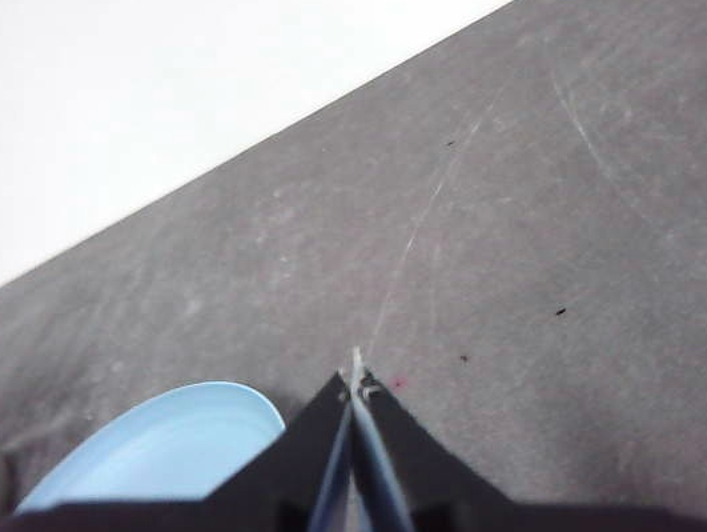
### Find the difference in distance from the camera, the surface at (406, 10) versus the surface at (633, 159). Roughly is fine.
35 cm

### When you look at this picture and think about how far things are from the camera, which would you say is nearer, the surface at (499, 167) or the surface at (261, 15)?
the surface at (499, 167)

### What depth does the camera see the surface at (466, 379) at? Roughly is fine.
29 cm

